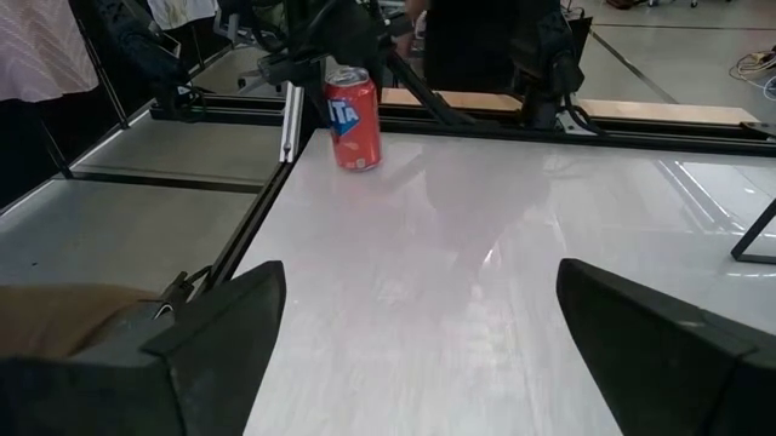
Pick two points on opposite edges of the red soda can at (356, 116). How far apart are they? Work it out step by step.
True span: about 5.8 cm
Endpoints: (331, 120), (377, 114)
Span in the image = sqrt((377 - 331)^2 + (120 - 114)^2) = 46 px
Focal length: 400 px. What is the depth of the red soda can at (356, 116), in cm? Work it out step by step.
Distance = focal length * true span / span in the image = 400 * 5.8 / 46 = 50.4 cm
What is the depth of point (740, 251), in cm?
40.4
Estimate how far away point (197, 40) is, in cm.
291.3
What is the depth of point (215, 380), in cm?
7.1
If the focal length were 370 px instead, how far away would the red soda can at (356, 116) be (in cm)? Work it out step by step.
Distance = focal length * true span / span in the image = 370 * 5.8 / 46 = 46.7 cm
